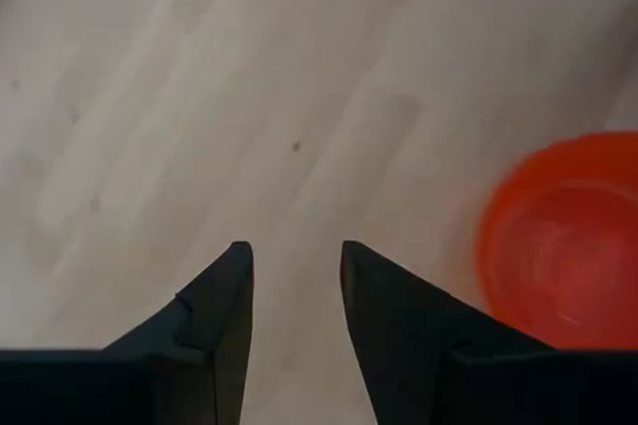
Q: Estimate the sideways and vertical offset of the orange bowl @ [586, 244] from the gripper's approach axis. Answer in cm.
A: 16.2 cm to the right, 5.0 cm down.
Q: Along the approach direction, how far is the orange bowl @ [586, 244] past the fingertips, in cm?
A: Roughly 10.7 cm.
